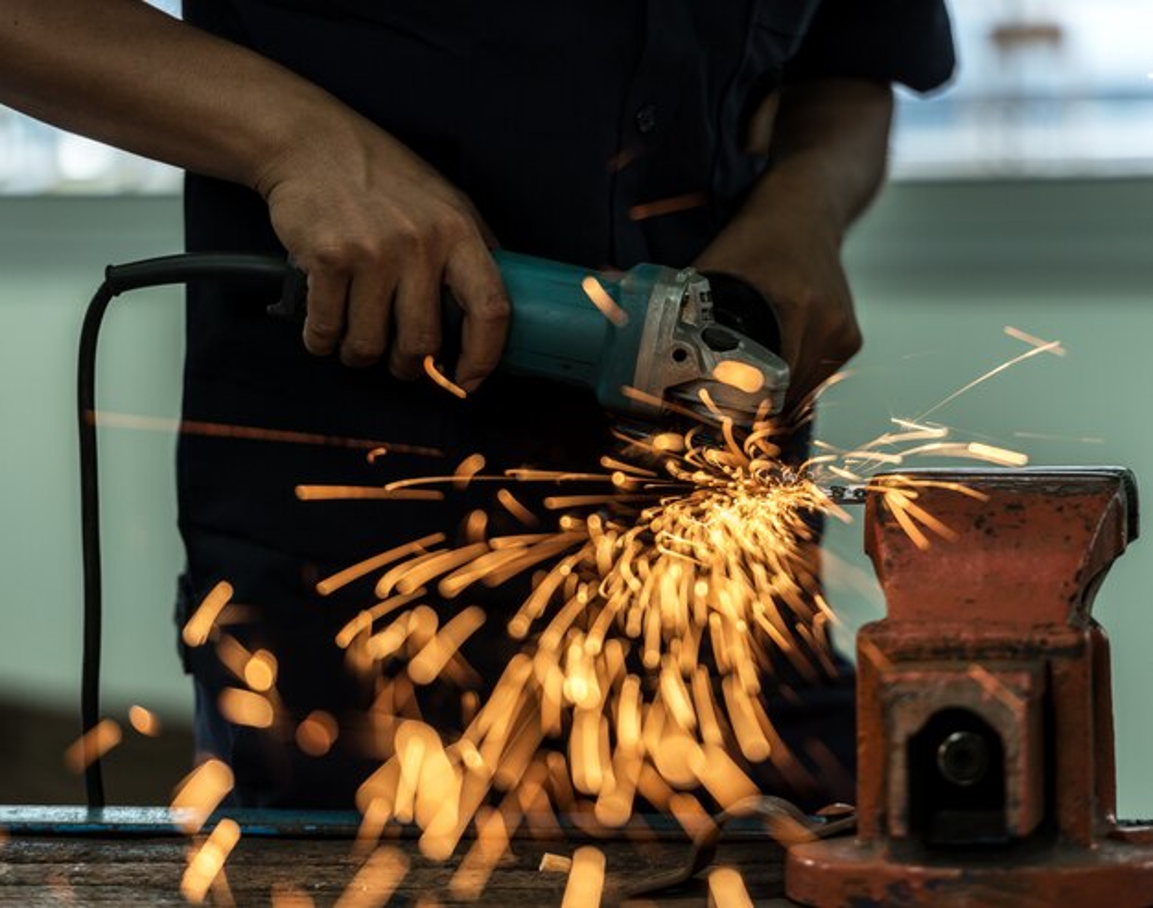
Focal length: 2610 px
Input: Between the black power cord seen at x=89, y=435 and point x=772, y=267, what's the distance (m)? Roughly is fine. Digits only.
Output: 0.4
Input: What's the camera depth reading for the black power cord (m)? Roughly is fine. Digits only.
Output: 1.5
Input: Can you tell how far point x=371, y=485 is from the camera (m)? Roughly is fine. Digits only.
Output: 1.4
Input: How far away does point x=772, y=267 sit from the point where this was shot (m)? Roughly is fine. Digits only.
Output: 1.4
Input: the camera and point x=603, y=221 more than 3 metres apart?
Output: no
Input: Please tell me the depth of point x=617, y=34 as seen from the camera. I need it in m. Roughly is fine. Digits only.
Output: 1.4
